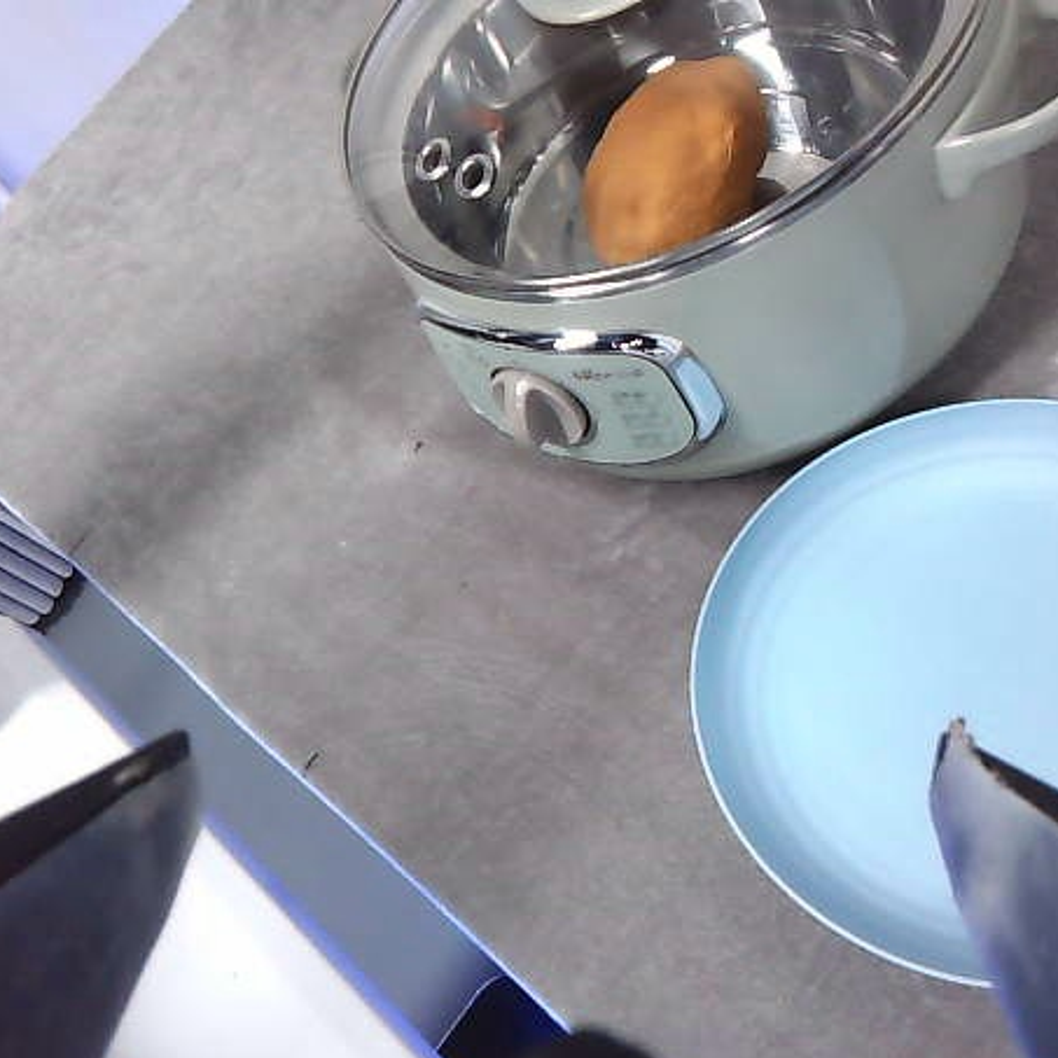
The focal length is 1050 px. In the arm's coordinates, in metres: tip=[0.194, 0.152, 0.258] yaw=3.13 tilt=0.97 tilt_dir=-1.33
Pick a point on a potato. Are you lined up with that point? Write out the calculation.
Potato: at (673, 152)
Spot straight below the gripper: (827, 1038)
Offset right in the image ≈ -0.006 m
Offset up in the image ≈ 0.288 m
Image right, in the arm's axes = (cos(yaw), sin(yaw)) = (cos(3.13), sin(3.13)) = (-1.000, 0.012)
Image up, in the arm's axes = (-sin(yaw), cos(yaw)) = (-0.012, -1.000)
Move = offset right * image right + offset up * image up = -0.006 * (-1.000, 0.012) + 0.288 * (-0.012, -1.000) = (0.003, -0.288) m
Target = tip + move = (0.194, 0.152) + (0.003, -0.288) = (0.197, -0.136) m
Length of the move = sqrt(0.003^2 + (-0.288)^2) = 0.288 m
Lined up (within 0.02 m)? 0.288 >= 0.02, so no
